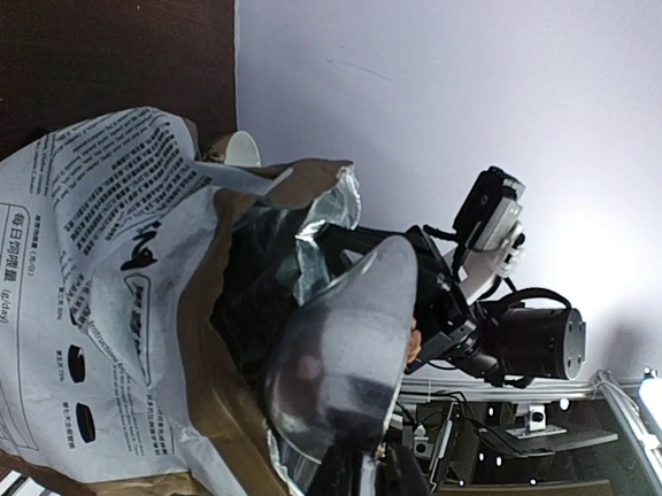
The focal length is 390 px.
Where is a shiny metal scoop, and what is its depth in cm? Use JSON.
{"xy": [336, 369], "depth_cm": 9.2}
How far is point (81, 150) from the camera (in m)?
0.142
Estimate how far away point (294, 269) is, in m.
0.227
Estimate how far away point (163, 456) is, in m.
0.151
